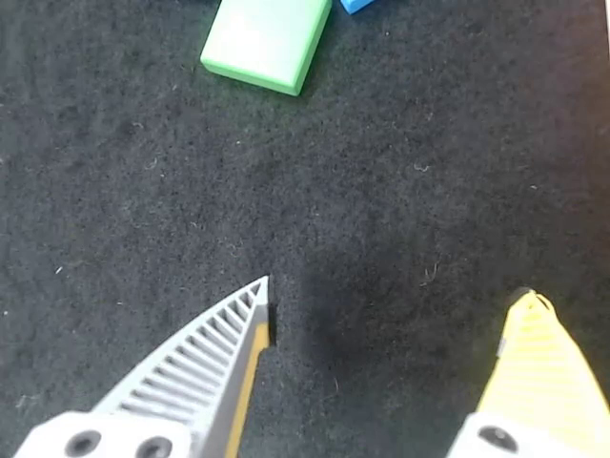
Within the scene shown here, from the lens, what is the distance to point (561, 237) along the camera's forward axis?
0.126 metres

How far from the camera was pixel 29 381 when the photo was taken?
0.505 feet

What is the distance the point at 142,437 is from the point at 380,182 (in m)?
0.097

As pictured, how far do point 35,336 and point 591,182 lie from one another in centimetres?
18.8

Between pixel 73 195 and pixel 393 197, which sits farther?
pixel 73 195

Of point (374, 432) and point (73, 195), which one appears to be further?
point (73, 195)

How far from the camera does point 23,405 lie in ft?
0.502

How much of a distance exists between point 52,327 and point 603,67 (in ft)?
0.651

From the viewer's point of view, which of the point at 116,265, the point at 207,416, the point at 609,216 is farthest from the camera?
the point at 116,265

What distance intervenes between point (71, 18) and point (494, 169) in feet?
0.541

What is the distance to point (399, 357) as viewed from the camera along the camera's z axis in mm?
131

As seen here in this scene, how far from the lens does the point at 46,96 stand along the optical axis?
0.167 meters

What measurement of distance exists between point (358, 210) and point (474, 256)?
0.037 meters

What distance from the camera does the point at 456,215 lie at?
132 mm

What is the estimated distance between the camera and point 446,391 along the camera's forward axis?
127mm

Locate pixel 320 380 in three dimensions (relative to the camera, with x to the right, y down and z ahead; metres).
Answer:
(0.008, 0.048, 0.134)

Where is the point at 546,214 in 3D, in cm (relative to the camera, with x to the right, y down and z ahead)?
(7.4, -0.3, 12.7)

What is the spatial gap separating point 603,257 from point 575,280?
1.0cm

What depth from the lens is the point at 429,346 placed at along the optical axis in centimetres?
12.9

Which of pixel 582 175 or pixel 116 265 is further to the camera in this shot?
pixel 116 265

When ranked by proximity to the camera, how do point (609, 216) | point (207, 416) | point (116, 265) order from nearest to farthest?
point (207, 416) → point (609, 216) → point (116, 265)

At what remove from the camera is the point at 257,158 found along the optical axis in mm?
147

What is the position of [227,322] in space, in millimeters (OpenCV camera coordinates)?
(-17, 25, 110)
